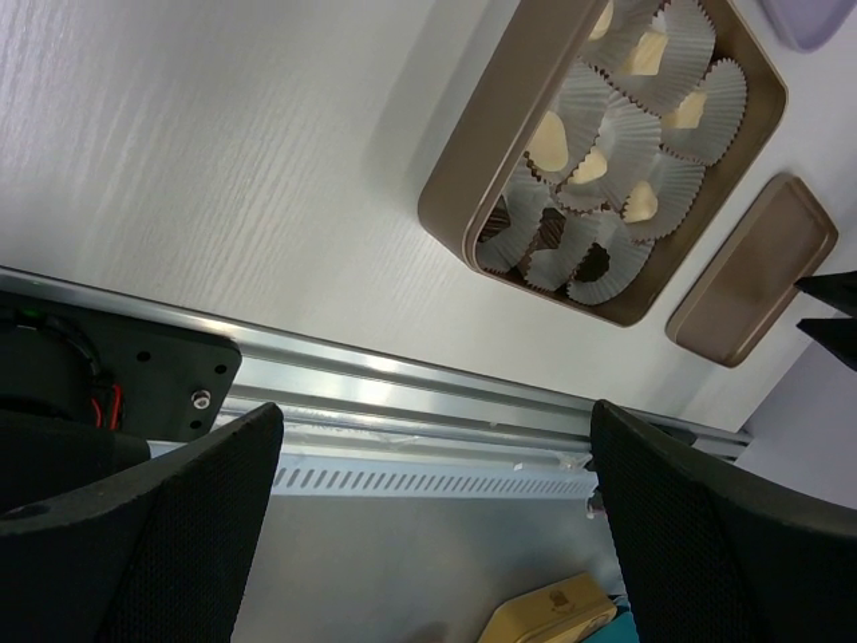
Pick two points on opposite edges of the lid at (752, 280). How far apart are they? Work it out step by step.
Physical size ≈ 19.4 cm
Edges: (699, 354), (814, 196)
Apparent size = √((814 − 699)² + (354 − 196)²) = 195 px
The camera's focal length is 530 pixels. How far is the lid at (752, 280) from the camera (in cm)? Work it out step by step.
Distance from the camera = focal length × physical size / apparent size = 530 × 19.4 / 195 = 52.7 cm
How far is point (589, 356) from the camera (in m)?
0.490
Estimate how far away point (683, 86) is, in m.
0.326
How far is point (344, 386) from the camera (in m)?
0.363
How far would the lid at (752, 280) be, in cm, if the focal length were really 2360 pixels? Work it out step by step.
Distance from the camera = focal length × physical size / apparent size = 2360 × 19.4 / 195 = 234.8 cm
